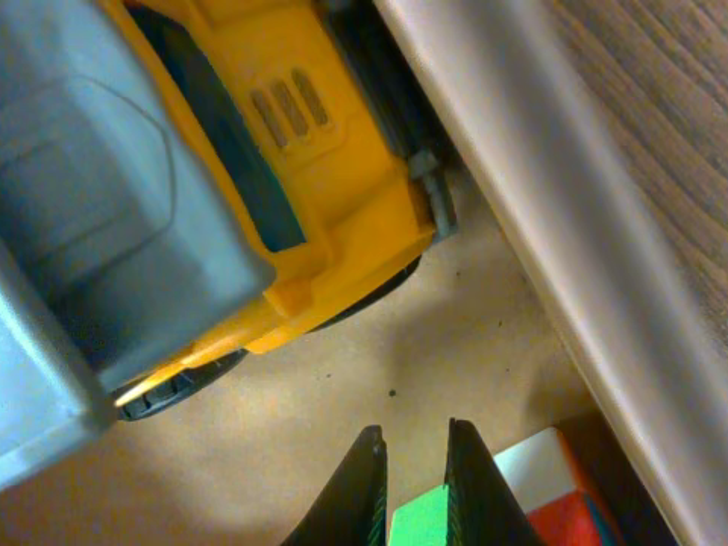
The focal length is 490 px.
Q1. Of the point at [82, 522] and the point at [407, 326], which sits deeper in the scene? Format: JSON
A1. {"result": "point at [82, 522]"}

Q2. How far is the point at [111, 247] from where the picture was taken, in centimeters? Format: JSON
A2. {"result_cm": 8.1}

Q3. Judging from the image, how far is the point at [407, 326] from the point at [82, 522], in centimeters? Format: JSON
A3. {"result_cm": 11.8}

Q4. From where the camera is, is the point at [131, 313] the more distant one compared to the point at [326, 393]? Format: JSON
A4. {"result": false}

